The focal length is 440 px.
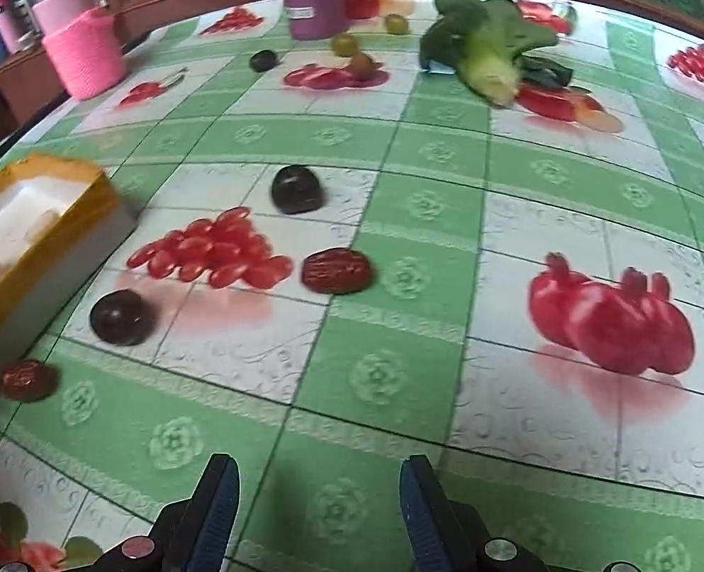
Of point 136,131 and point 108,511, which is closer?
point 108,511

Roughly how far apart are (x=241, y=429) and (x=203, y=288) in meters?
0.074

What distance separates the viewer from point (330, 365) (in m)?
0.164

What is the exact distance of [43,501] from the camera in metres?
0.130

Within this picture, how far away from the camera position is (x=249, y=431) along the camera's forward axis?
0.149 metres

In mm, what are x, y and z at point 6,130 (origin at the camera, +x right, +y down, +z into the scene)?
(-1629, -849, 1531)

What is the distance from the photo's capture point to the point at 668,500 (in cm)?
11.5

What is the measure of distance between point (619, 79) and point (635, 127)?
0.355 ft

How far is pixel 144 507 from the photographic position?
130 millimetres

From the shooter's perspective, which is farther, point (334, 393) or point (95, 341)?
point (95, 341)

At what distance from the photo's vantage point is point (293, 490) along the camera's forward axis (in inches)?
5.27

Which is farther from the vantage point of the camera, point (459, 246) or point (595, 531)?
point (459, 246)

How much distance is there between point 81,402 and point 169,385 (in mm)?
46

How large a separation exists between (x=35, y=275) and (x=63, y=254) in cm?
1.9

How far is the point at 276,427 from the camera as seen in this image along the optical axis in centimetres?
14.9

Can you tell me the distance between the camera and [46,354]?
0.181 m

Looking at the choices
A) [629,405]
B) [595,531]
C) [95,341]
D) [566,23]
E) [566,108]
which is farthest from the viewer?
[566,23]

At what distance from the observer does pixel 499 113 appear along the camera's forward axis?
10.93 inches

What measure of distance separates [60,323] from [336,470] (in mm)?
164

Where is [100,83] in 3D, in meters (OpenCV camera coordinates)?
(-0.278, -0.247, 0.404)

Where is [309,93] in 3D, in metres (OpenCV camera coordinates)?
(-0.030, -0.150, 0.314)

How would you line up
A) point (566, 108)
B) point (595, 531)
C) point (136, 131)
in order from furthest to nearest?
point (136, 131) → point (566, 108) → point (595, 531)

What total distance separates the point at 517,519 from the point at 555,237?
0.442 ft
